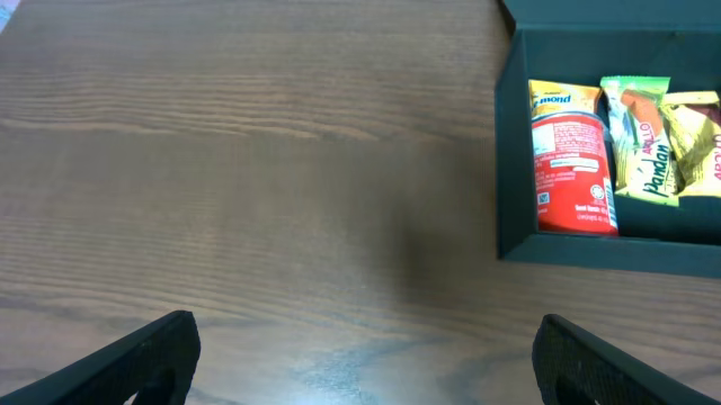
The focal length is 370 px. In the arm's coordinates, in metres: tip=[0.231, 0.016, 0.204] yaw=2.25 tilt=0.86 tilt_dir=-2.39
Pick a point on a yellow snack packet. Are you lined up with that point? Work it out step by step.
Yellow snack packet: pixel (690, 108)
Spot straight below the gripper: (382, 348)
Gap right in the image ≈ 0.270 m
Gap up in the image ≈ 0.192 m
Image right, in the arm's axes = (cos(yaw), sin(yaw)) = (cos(2.25), sin(2.25)) = (-0.628, 0.778)
Image up, in the arm's axes = (-sin(yaw), cos(yaw)) = (-0.778, -0.628)
Move = gap right * image right + gap up * image up = 0.270 * (-0.628, 0.778) + 0.192 * (-0.778, -0.628) = (-0.319, 0.089) m
Goal = tip + move = (0.231, 0.016) + (-0.319, 0.089) = (-0.088, 0.105) m
Length of the move = sqrt((-0.319)^2 + 0.089^2) = 0.331 m
Lined up (within 0.02 m)? 0.331 >= 0.02, so no
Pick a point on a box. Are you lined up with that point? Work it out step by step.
Box: pixel (581, 41)
Spot straight below the gripper: (382, 348)
Gap right in the image ≈ 0.175 m
Gap up in the image ≈ 0.241 m
Image right, in the arm's axes = (cos(yaw), sin(yaw)) = (cos(2.25), sin(2.25)) = (-0.628, 0.778)
Image up, in the arm's axes = (-sin(yaw), cos(yaw)) = (-0.778, -0.628)
Move = gap right * image right + gap up * image up = 0.175 * (-0.628, 0.778) + 0.241 * (-0.778, -0.628) = (-0.297, -0.015) m
Goal = tip + move = (0.231, 0.016) + (-0.297, -0.015) = (-0.066, 0.001) m
Length of the move = sqrt((-0.297)^2 + (-0.015)^2) = 0.297 m
Lined up (within 0.02 m)? 0.297 >= 0.02, so no
